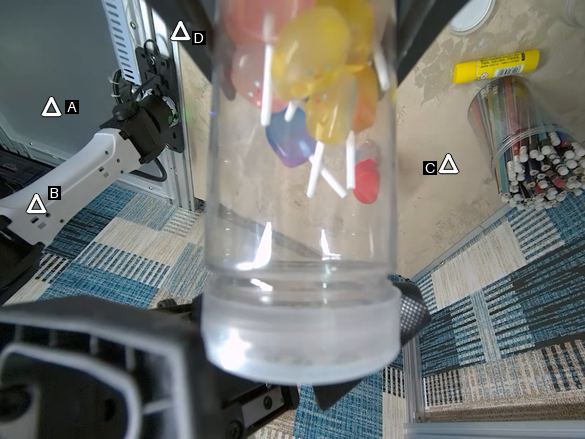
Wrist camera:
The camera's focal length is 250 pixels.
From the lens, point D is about 6.5 cm away.
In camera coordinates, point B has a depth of 33.4 cm.
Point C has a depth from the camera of 46.7 cm.
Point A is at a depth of 61.0 cm.
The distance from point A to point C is 89.2 cm.
